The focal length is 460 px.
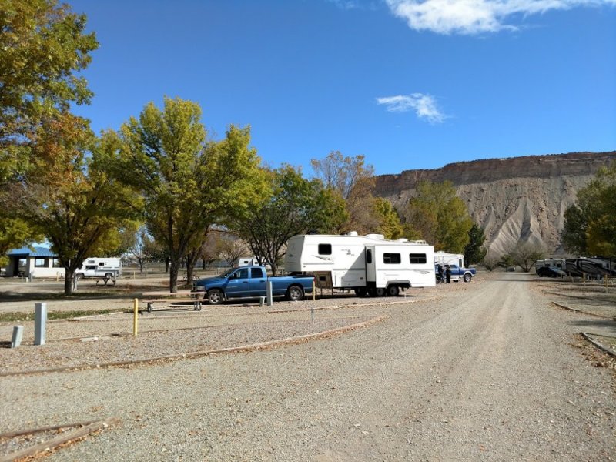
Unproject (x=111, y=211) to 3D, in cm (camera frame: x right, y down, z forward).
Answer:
(-1026, -102, 2384)

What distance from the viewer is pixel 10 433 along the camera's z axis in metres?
4.59

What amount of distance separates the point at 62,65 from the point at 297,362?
1141 centimetres

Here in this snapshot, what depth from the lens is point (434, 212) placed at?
2195 inches

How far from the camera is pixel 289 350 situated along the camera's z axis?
920 centimetres

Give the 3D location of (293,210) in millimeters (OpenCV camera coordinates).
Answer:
(-1047, -1500, 33625)

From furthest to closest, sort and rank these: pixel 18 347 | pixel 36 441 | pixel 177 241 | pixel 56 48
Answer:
pixel 177 241, pixel 56 48, pixel 18 347, pixel 36 441

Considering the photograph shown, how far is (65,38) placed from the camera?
46.2 feet

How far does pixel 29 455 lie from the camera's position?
4.13 m

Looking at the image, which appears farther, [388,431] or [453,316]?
[453,316]

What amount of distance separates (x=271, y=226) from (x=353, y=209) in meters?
7.57

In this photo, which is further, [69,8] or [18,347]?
[69,8]

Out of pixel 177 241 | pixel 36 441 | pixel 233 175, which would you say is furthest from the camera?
pixel 177 241

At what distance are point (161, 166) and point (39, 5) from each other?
35.2 ft

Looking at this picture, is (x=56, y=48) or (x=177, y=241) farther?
(x=177, y=241)

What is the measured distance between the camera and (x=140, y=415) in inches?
208

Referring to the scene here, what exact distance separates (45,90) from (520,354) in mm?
14858

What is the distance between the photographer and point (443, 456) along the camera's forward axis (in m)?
4.19

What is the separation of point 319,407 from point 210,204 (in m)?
18.7

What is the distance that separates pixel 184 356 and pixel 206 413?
337 cm

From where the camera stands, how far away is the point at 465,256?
75.9m

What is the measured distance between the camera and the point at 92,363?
314 inches

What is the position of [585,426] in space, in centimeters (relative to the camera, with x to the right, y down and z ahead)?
(300, 212, 495)
